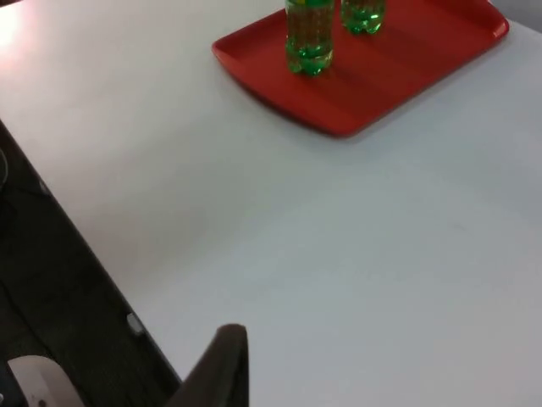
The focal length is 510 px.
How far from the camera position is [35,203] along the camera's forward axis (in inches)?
62.92

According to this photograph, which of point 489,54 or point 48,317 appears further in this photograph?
point 48,317

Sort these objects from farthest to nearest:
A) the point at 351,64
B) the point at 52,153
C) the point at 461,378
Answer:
the point at 351,64, the point at 52,153, the point at 461,378

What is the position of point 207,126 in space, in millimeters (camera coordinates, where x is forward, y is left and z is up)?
(618, 74, 110)

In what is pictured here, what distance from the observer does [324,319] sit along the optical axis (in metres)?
0.444

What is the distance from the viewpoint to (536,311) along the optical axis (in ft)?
1.456

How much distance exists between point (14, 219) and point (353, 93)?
1.270m

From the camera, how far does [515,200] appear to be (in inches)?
20.76

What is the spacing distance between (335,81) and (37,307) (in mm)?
1060

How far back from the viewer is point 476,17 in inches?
29.08

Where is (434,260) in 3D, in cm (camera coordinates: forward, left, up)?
(48.1, -15.2, -3.9)

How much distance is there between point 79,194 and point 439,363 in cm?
39.1

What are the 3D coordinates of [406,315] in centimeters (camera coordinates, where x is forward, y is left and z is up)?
(44.5, -11.7, -8.3)

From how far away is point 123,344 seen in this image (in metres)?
1.282

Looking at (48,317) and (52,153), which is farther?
(48,317)

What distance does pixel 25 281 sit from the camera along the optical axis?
1415 millimetres

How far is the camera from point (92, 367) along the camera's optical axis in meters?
1.243

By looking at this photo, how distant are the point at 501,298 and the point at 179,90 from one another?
449mm

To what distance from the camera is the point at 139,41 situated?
2.446 feet

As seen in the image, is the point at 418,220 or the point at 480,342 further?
the point at 418,220

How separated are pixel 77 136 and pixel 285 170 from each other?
253 millimetres

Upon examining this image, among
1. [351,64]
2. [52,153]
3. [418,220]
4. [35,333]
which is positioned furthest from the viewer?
[35,333]

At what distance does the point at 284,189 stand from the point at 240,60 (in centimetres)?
24.6
